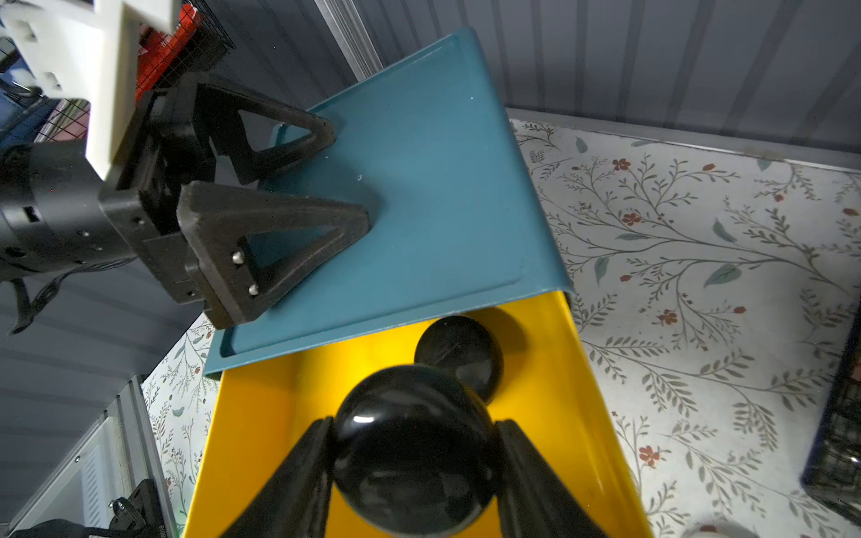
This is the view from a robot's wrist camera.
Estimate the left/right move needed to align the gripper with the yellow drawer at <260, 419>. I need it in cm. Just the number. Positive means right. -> -9.6
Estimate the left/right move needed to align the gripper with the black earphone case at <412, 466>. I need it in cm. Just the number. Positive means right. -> -0.2
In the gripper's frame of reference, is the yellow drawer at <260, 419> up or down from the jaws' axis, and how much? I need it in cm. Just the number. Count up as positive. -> -7.2
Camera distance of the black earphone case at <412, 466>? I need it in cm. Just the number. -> 8.0
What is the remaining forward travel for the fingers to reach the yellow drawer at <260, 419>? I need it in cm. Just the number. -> 6.0
